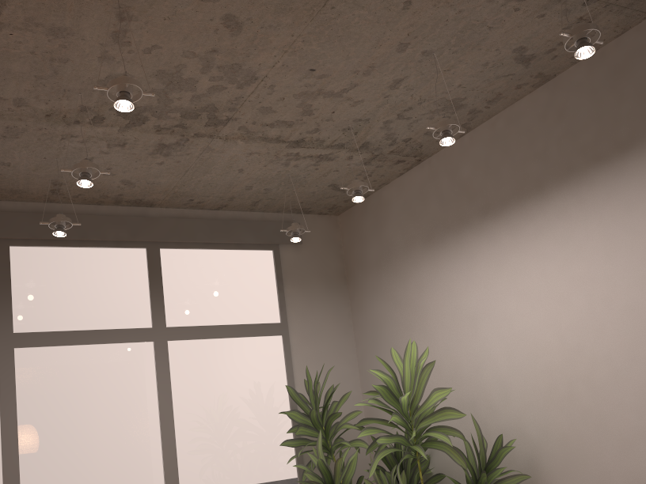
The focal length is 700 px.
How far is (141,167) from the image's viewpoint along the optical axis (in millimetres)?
4447

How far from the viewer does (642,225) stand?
3445 millimetres

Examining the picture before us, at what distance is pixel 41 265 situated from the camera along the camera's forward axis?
185 inches

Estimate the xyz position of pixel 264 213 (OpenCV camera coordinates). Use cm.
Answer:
(-47, -23, 565)

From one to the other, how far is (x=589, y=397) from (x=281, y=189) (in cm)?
258

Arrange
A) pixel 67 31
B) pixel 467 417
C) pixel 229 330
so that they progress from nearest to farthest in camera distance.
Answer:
pixel 67 31 < pixel 467 417 < pixel 229 330

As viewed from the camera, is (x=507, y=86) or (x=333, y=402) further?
(x=333, y=402)

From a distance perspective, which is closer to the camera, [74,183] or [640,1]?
[640,1]

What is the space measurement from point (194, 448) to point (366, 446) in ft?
4.00

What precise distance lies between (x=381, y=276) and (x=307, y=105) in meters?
1.87

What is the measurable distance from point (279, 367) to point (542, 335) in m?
2.12

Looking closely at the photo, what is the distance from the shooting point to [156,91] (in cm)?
355

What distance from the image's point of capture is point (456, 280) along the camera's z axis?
15.2 ft

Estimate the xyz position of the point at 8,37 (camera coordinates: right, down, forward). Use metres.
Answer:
(-1.31, -0.85, 2.96)

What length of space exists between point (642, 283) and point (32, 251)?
3736 mm

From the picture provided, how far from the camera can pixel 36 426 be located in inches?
172

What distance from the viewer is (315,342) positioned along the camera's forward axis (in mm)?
5532

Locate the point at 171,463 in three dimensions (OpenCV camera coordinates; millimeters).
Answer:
(-1052, 1531, 4706)

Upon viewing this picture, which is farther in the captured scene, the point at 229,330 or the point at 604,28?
the point at 229,330

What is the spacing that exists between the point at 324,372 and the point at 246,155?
6.38 feet

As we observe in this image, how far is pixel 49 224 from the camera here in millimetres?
4043

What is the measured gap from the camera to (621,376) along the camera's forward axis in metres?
3.50

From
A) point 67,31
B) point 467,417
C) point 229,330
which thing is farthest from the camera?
point 229,330
